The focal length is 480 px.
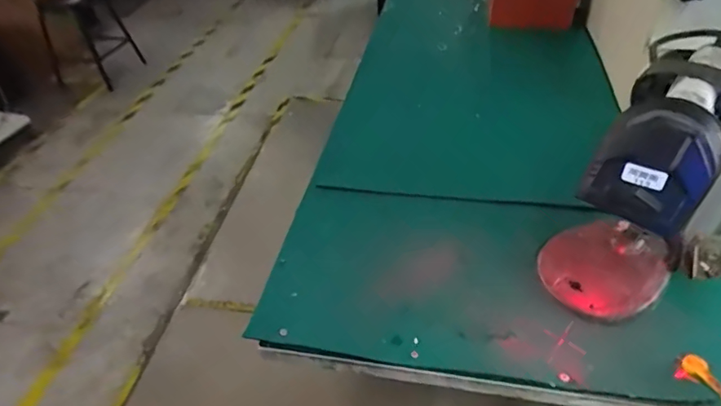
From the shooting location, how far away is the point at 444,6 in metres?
0.991

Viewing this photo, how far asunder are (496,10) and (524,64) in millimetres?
119

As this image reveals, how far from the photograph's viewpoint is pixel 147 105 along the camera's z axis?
7.525 feet

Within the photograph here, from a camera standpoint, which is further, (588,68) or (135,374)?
(135,374)

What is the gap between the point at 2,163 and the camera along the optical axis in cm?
201.6

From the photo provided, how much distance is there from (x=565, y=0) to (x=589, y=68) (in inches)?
5.79

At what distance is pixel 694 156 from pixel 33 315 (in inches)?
68.84

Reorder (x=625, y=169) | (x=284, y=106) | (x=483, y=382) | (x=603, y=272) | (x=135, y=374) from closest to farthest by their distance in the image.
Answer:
(x=625, y=169) < (x=483, y=382) < (x=603, y=272) < (x=135, y=374) < (x=284, y=106)

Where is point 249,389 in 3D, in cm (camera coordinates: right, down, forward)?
(-32.3, 54.5, 139.3)

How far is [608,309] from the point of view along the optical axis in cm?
43.3

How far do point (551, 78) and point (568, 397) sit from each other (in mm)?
723

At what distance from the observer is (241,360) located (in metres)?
1.366

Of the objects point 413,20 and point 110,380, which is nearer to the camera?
point 413,20

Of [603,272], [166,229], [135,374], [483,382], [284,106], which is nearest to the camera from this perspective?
[483,382]

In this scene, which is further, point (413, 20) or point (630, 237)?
point (413, 20)

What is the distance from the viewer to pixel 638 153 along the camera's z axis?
0.318 meters

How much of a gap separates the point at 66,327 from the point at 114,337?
187 mm

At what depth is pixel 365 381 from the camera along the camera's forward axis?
143.8 centimetres

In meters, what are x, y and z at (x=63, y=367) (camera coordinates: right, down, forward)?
(-0.830, 0.459, 1.329)

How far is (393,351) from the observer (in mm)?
430

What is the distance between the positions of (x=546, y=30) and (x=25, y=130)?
1.953 meters

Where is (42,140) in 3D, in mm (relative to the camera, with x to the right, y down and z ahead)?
(-1302, -256, 1951)

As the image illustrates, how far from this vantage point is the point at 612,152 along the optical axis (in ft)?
1.078
